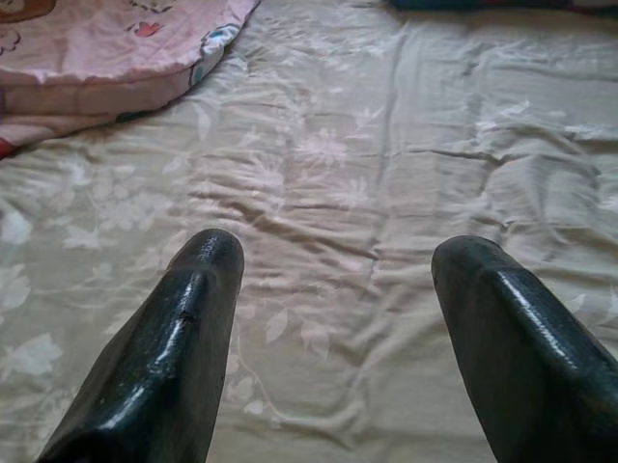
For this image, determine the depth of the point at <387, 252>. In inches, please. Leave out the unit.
18.1
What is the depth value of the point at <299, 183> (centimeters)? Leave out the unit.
54.3
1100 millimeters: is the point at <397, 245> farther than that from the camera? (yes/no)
no
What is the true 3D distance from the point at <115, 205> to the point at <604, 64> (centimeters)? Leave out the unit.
88.6
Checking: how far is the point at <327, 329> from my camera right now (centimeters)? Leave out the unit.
39.6
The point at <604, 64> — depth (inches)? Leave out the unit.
28.3
